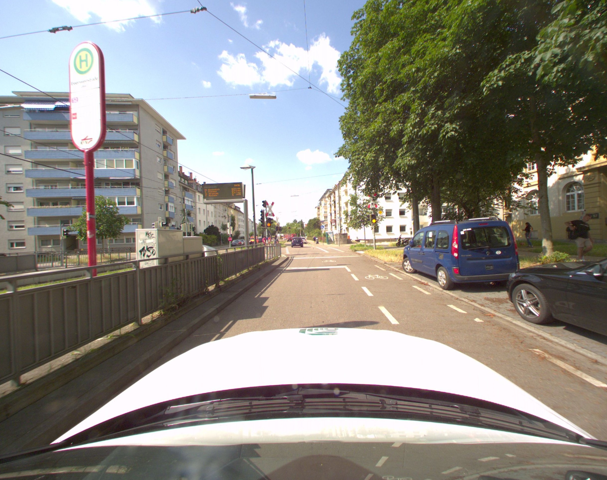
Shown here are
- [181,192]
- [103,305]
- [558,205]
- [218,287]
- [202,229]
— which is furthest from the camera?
[202,229]

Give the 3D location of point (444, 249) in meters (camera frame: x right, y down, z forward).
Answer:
(3.73, 0.26, 6.19)

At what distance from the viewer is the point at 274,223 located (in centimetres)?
3646

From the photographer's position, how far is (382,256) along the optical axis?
43.2ft

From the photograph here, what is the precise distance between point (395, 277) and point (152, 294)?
709 cm

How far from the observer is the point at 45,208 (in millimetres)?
36606

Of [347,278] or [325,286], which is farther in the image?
[347,278]

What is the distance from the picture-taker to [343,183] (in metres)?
18.4

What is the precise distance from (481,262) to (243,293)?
6.10m

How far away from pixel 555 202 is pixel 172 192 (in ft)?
179

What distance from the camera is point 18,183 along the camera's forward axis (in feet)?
123

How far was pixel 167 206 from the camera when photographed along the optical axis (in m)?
44.7

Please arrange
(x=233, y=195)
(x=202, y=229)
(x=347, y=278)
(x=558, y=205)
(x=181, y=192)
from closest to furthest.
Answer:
1. (x=347, y=278)
2. (x=233, y=195)
3. (x=558, y=205)
4. (x=181, y=192)
5. (x=202, y=229)

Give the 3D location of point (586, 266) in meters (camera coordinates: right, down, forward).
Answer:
(3.62, 0.34, 2.91)

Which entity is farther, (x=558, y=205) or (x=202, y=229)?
(x=202, y=229)

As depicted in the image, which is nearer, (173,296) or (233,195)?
(173,296)

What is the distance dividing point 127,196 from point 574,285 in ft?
149

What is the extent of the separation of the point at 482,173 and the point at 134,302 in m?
17.8

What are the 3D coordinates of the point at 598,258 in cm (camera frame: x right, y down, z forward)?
(380, 24, 293)

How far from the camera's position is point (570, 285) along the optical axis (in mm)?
3186

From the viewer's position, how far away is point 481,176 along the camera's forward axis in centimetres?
1446

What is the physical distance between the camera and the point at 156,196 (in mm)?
42440

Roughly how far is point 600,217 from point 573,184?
3674mm
